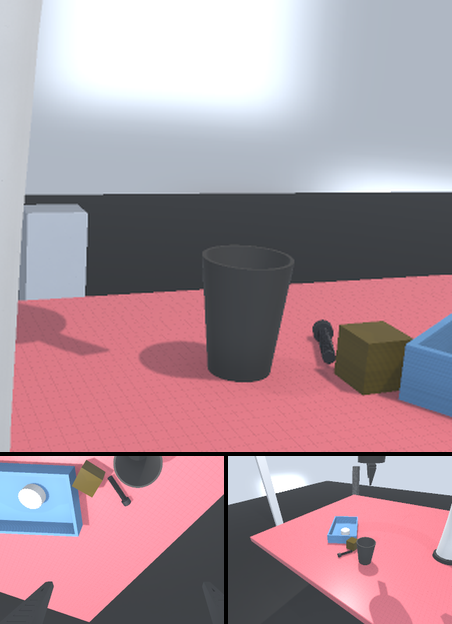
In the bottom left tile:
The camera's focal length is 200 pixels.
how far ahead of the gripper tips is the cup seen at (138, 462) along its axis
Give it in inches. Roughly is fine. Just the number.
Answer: 12
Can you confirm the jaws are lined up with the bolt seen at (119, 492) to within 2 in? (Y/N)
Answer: N.
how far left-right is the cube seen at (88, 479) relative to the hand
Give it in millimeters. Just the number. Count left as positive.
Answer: +74
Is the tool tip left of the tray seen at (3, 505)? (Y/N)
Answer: N.
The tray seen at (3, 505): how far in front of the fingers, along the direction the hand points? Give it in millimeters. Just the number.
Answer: 322
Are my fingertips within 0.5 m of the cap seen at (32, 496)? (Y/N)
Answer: Y.
